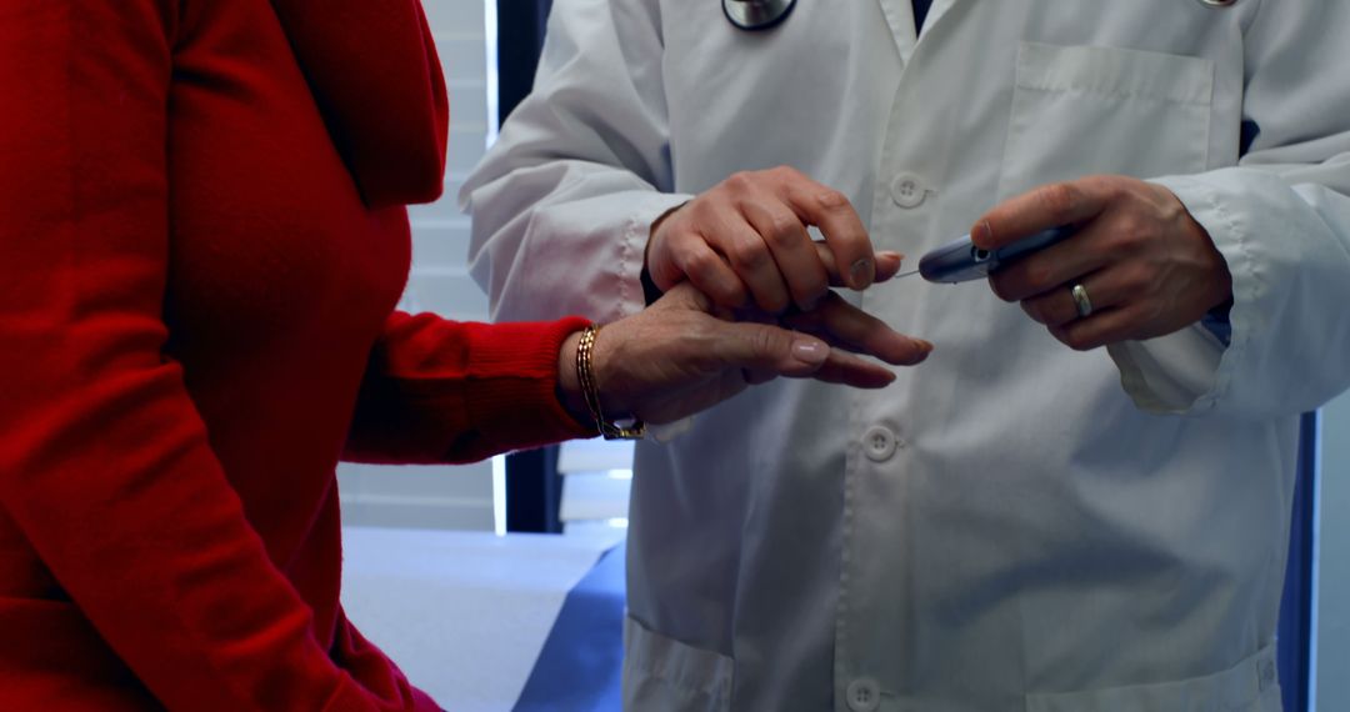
### the depth at the lab coat pocket at (1104, 115), in metres?
0.940 m

